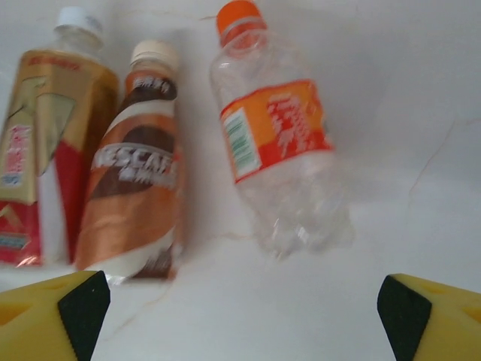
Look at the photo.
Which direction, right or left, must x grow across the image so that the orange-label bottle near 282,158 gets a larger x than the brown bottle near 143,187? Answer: right
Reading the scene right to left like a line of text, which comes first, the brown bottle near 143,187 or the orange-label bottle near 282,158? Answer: the orange-label bottle
